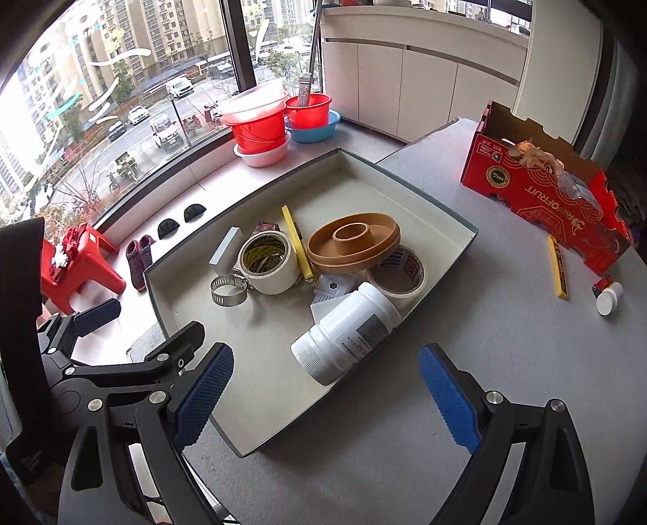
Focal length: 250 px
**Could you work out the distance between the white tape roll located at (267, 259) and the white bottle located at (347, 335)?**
Roughly 107 mm.

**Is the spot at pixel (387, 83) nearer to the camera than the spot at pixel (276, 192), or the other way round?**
The spot at pixel (276, 192) is closer to the camera.

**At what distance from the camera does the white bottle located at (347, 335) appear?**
148 mm or so.

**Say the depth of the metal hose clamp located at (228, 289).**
Somewhere near 219 mm.

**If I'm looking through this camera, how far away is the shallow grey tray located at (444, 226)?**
Roughly 243 mm.

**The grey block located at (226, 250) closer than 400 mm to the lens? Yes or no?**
yes

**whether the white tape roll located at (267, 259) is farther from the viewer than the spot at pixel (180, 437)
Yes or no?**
yes

